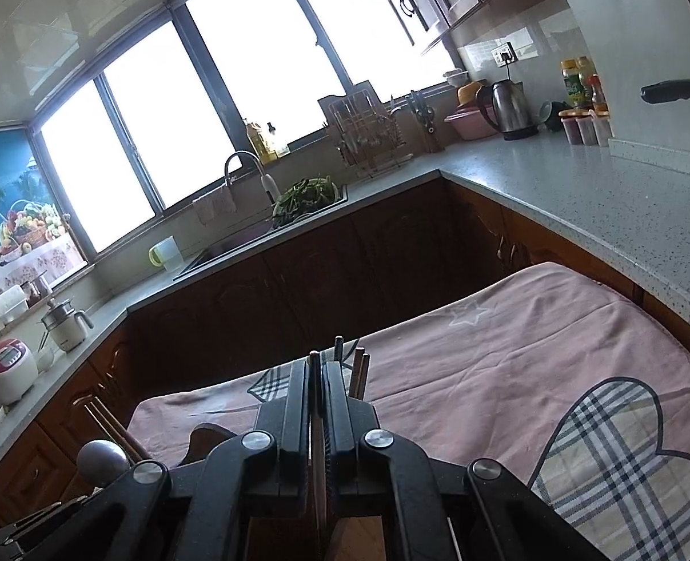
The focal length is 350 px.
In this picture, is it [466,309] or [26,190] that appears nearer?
[466,309]

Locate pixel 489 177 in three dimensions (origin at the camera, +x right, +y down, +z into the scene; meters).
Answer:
(0.375, -0.261, 0.825)

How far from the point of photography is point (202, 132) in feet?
5.824

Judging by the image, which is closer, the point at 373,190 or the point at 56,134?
the point at 373,190

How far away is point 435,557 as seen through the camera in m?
0.045

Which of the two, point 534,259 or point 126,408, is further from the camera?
point 126,408

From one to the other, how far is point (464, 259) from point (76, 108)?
246.0 cm

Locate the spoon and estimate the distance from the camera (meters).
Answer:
[101, 460], 0.156 meters

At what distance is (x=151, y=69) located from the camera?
1.598 metres

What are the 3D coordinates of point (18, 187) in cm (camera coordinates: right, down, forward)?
(-202.1, -59.6, 143.0)

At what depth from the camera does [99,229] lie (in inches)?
76.78

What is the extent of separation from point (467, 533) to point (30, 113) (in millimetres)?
2899

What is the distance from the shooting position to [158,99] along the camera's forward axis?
167.7 cm

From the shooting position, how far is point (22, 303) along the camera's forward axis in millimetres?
1213

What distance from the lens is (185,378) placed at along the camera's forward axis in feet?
4.888

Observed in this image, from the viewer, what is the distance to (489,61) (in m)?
1.336

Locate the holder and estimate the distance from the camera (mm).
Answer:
[355,557], 138 mm

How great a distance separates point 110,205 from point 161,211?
41.7 cm

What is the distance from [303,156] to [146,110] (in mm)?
1065
